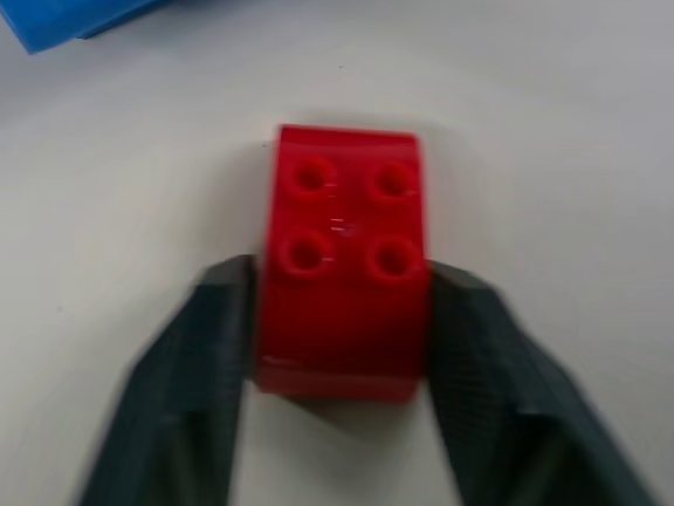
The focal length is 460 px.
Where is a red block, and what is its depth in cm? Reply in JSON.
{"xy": [344, 284], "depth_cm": 8.7}
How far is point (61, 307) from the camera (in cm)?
10.2
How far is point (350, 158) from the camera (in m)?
0.10
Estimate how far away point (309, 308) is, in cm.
8.7
